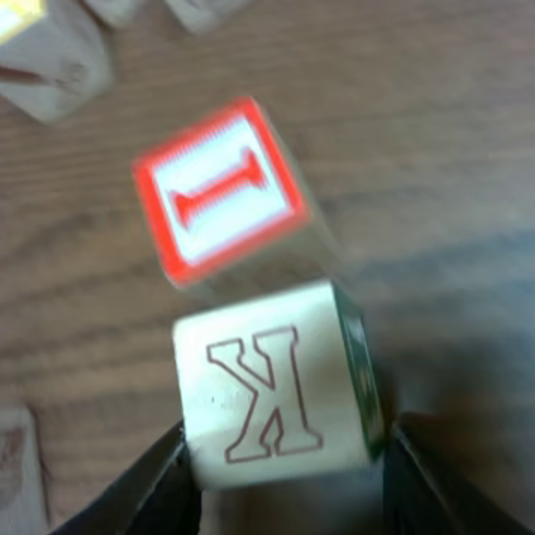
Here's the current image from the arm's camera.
Tap the red-bordered white cube at (227, 203) on its side farthest from the pale block at (27, 44). Does it scoot left or right as the camera sees it?
(a) left
(b) right
(a)

Suppose the red-bordered white cube at (227, 203) is moved to where the pale block at (27, 44) now sits. Which way does it go in the image, left or right?
(a) left
(b) right
(a)

